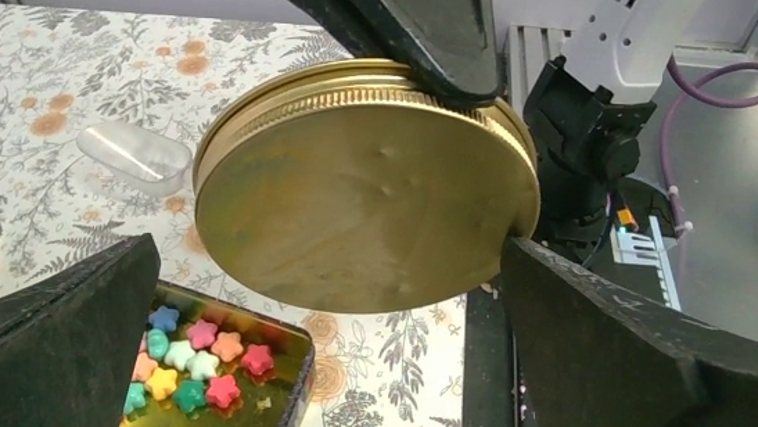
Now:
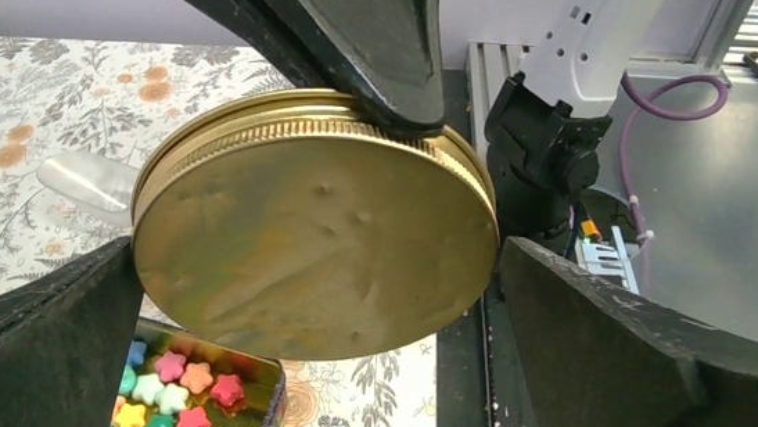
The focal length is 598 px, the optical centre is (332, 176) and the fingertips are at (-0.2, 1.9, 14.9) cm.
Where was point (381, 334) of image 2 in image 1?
[420, 290]
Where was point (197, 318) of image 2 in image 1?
[248, 271]
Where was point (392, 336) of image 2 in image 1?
[431, 292]
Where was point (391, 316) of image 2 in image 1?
[431, 274]
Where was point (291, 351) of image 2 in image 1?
[334, 305]
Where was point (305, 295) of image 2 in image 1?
[352, 253]
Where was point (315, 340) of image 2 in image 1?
[357, 295]
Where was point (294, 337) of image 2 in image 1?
[338, 291]
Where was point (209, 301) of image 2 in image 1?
[262, 256]
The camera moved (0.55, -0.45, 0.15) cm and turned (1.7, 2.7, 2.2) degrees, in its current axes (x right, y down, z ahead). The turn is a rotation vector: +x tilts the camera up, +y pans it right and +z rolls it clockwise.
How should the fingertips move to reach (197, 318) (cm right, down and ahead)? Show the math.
Match in image 1: (248, 271)
Lens distortion: small
With the camera's turn undone = (248, 271) rotated by (-1.7, -2.7, -2.2) degrees = (223, 294)
Shift in x = 223 − 197 = 26 px
Pixels from centre = 223 − 332 = -109 px
Depth = (focal length × move right − pixels from centre × move ahead) ÷ shift = (598 × 0.55 − (-109) × 0.15) ÷ 26 = (328.9 − (-16.35)) ÷ 26 = 345.25 ÷ 26 = 13.3 cm
Right of the camera = (x − centre x) × depth ÷ focal length = (197 − 332) × 13.3 ÷ 598 = -3.0 cm
Down from the camera = (y − centre y) × depth ÷ focal length = (318 − 176) × 13.3 ÷ 598 = 3.2 cm
Offset = (right, down, depth) − fingertips = (-3.0, 3.2, 13.3) − (-0.2, 1.9, 14.9) = (-2.8, 1.3, -1.6) cm
Would the fingertips close on that exact spot? maybe
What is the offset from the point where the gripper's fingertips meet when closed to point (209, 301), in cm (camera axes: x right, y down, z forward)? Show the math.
Match in image 1: (262, 256)
Lens distortion: small
With the camera's turn undone = (262, 256) rotated by (-1.7, -2.7, -2.2) degrees = (236, 278)
Shift in x = 236 − 209 = 27 px
Pixels from centre = 236 − 332 = -96 px
Depth = (focal length × move right − pixels from centre × move ahead) ÷ shift = (598 × 0.55 − (-96) × 0.15) ÷ 27 = (328.9 − (-14.4)) ÷ 27 = 343.3 ÷ 27 = 12.7 cm
Right of the camera = (x − centre x) × depth ÷ focal length = (209 − 332) × 12.7 ÷ 598 = -2.6 cm
Down from the camera = (y − centre y) × depth ÷ focal length = (301 − 176) × 12.7 ÷ 598 = 2.7 cm
Offset = (right, down, depth) − fingertips = (-2.6, 2.7, 12.7) − (-0.2, 1.9, 14.9) = (-2.4, 0.8, -2.2) cm
Would the fingertips close on that exact spot? maybe
